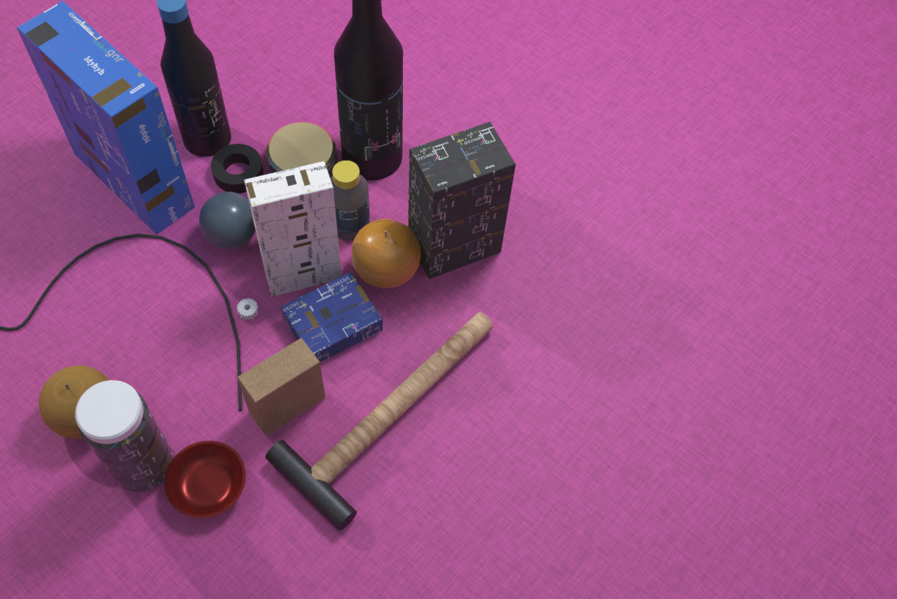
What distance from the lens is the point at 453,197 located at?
3.453ft

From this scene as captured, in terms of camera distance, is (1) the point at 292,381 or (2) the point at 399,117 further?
(2) the point at 399,117

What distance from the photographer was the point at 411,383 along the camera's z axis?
1089mm

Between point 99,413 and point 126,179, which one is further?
point 126,179

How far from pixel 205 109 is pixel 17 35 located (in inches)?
13.83

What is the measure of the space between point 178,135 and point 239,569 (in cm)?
55.8

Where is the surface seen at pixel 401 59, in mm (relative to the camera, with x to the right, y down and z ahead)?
(-52, -262, 1099)

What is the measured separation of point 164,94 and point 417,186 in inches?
16.71

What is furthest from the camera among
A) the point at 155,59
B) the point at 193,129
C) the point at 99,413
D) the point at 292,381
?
the point at 155,59

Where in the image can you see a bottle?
(350, 199)

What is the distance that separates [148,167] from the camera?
1.10 meters

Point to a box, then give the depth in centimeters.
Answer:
(460,198), 105.9 centimeters

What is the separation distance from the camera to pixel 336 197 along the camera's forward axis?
1.14 metres

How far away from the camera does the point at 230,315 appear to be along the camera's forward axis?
3.750ft

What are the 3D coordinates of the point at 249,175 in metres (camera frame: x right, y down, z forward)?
(-0.241, -0.151, 1.220)

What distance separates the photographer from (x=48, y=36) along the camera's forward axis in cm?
105.1

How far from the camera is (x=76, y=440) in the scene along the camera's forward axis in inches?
42.02

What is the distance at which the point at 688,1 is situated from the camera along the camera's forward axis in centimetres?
142.1

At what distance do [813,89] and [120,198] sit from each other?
0.91 m
